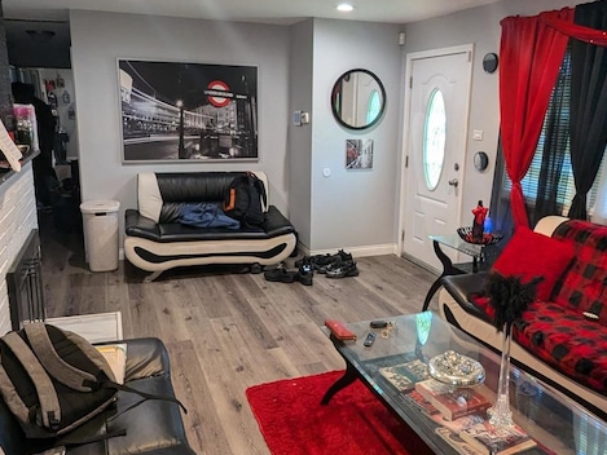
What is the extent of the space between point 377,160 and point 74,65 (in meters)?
3.07

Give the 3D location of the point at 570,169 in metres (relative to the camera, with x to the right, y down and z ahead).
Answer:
(1.80, -0.39, 3.42)

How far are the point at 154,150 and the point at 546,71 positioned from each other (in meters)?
3.67

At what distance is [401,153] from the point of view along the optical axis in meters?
5.36

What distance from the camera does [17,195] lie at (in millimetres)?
3120

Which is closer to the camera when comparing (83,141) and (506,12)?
(506,12)

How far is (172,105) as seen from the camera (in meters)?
5.23

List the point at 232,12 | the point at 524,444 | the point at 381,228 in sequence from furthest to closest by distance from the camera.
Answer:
the point at 381,228 → the point at 232,12 → the point at 524,444

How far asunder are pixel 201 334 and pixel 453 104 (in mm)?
2894

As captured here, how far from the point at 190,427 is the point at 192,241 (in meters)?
2.33

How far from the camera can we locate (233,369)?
3.16m

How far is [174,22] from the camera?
507 centimetres

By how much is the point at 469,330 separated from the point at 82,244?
14.6 feet

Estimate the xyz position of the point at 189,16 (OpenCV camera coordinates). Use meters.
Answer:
(-1.10, -2.05, 4.98)

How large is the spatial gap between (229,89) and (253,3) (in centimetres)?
128

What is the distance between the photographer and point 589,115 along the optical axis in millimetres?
3155

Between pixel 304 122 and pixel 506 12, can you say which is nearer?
pixel 506 12

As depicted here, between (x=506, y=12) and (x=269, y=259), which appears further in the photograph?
(x=269, y=259)

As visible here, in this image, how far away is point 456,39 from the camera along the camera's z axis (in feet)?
14.5

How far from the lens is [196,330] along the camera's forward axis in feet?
12.1

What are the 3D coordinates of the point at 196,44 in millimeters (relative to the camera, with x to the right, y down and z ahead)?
(-1076, -1841, 5179)

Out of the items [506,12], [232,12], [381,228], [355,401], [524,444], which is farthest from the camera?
[381,228]

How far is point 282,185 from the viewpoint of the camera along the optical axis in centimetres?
580
